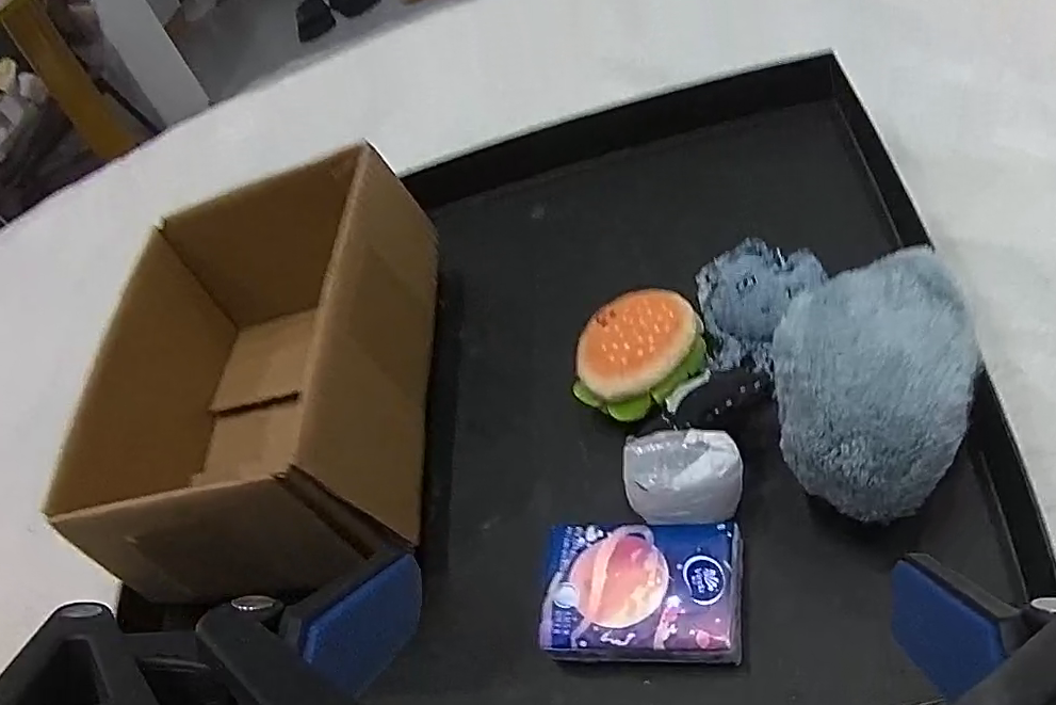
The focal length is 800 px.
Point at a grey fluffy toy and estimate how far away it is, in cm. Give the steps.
Pixel: (874, 354)
Edges: (842, 273), (912, 511)
Size in pixels = sqrt((912 - 842)^2 + (511 - 273)^2) = 248 px
Actual size: about 8.2 cm
Distance = focal length * actual size / size in pixels = 800 * 8.2 / 248 = 26.5 cm
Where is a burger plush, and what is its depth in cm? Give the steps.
Pixel: (643, 345)
Edges: (577, 398), (692, 306)
Size in pixels = sqrt((692 - 577)^2 + (398 - 306)^2) = 147 px
Actual size: about 6.1 cm
Distance = focal length * actual size / size in pixels = 800 * 6.1 / 147 = 33.2 cm
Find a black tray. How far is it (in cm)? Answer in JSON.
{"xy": [571, 214], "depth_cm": 42.6}
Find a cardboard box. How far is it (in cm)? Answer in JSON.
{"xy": [246, 436], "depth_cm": 38.4}
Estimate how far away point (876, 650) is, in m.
0.253
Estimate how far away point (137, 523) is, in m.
0.258
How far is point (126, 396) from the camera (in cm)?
33.3
